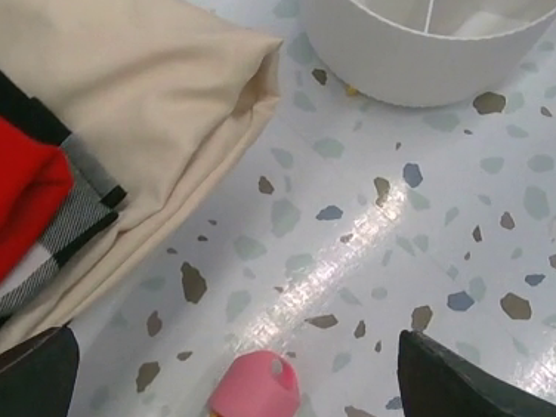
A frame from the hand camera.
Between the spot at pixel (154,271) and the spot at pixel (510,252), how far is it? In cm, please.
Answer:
roughly 21.2 cm
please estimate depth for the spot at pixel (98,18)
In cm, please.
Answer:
Close to 24.7 cm.
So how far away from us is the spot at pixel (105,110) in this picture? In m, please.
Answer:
I'd say 0.248 m.
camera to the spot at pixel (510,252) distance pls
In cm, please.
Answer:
The depth is 34.5 cm.
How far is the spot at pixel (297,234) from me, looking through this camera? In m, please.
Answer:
Looks like 0.347 m.
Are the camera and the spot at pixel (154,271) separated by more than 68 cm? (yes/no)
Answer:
No
